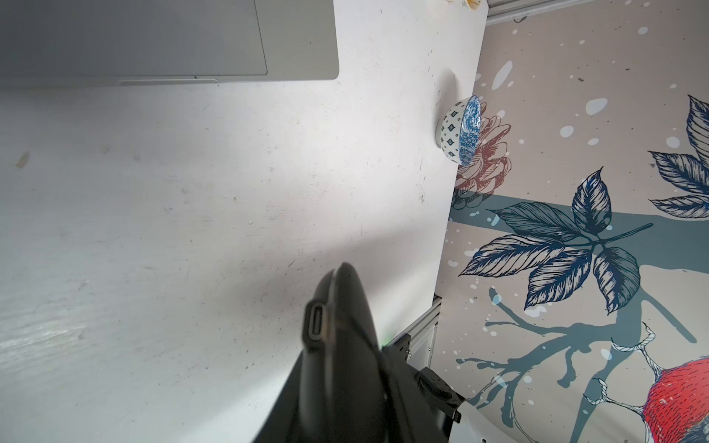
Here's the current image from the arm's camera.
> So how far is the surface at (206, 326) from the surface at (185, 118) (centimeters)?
15.3 centimeters
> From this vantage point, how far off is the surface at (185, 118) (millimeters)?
166 millimeters
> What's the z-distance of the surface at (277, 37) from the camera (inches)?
7.9 inches
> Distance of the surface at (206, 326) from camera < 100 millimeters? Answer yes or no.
no
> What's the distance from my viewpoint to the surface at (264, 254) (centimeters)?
23.7 centimeters
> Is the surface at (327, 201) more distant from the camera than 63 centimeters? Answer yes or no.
no
